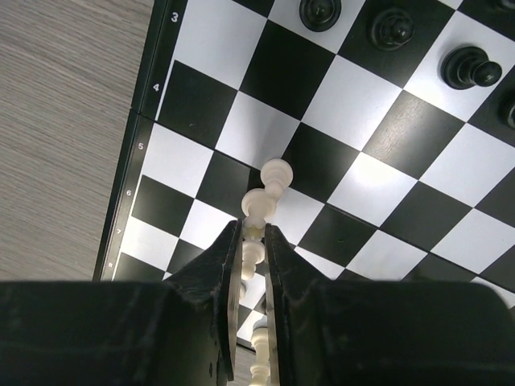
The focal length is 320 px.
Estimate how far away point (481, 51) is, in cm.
11.6
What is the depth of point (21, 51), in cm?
16.5
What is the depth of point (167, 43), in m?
0.137
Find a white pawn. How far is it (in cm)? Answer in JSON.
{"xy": [276, 172], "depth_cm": 15.1}
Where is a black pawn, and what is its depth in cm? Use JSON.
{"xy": [467, 68], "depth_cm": 11.6}
